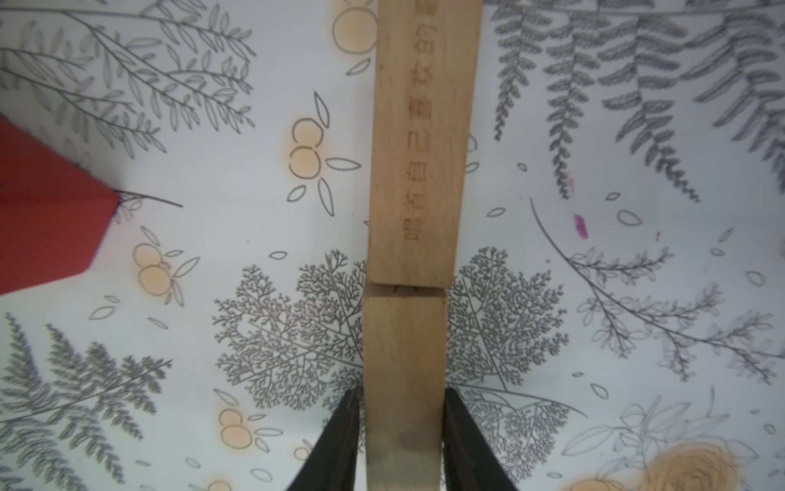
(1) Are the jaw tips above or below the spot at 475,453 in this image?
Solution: Above
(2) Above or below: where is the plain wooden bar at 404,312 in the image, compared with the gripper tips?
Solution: Above
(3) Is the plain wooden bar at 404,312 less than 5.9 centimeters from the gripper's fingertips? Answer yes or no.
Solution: Yes
